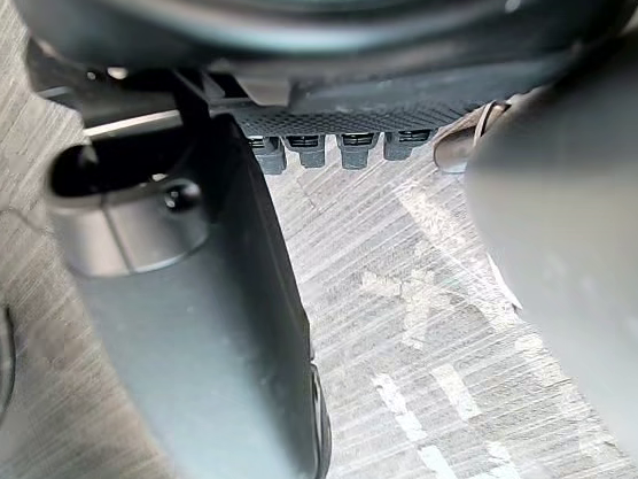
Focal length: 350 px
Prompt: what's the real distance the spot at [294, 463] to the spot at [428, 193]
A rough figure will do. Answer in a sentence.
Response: The Euclidean distance from the spot at [294, 463] to the spot at [428, 193] measures 58 centimeters.

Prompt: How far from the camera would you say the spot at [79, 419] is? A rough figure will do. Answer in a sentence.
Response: The camera is separated from the spot at [79, 419] by 106 centimeters.

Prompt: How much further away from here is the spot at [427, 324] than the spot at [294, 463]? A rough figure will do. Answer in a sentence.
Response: From the viewpoint, the spot at [427, 324] is farther than the spot at [294, 463] by approximately 57 centimeters.

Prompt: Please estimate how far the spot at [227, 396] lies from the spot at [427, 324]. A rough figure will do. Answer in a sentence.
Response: The distance from the spot at [227, 396] to the spot at [427, 324] is 65 centimeters.

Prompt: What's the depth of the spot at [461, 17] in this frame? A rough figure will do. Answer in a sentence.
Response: The spot at [461, 17] has a depth from the camera of 4 centimeters.

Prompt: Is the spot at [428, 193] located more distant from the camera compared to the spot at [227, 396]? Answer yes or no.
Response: yes

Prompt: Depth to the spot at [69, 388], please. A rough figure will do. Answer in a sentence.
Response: Along the camera's viewing axis, the spot at [69, 388] is 105 centimeters out.

